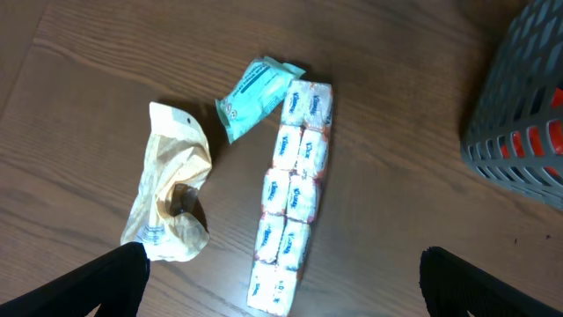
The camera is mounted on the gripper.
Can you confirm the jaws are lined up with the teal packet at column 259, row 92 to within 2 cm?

nope

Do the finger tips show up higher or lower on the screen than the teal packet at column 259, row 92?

lower

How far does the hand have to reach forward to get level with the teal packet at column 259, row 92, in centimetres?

29.7

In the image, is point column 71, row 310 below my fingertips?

yep

